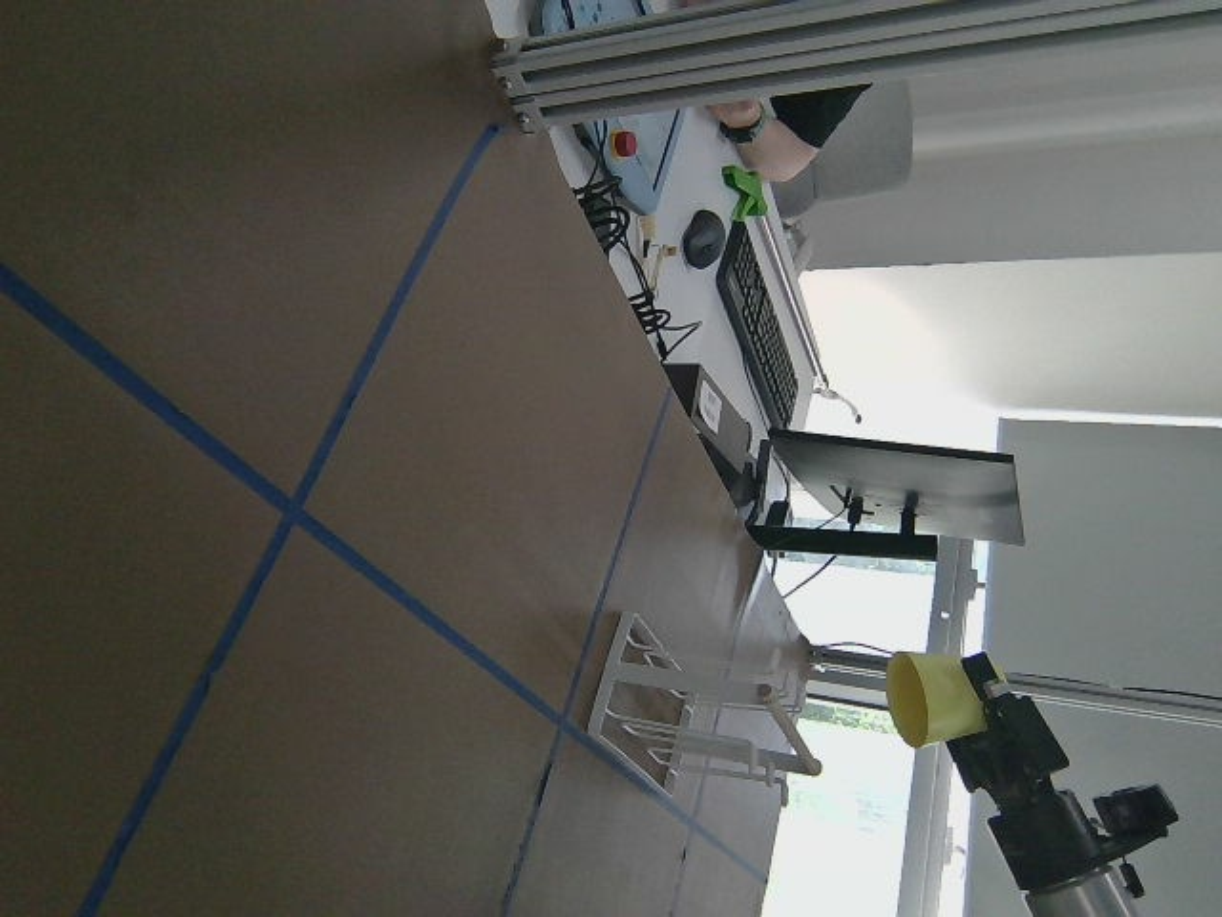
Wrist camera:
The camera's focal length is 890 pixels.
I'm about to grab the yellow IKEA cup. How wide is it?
7.8 cm
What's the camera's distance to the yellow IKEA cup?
77.7 cm
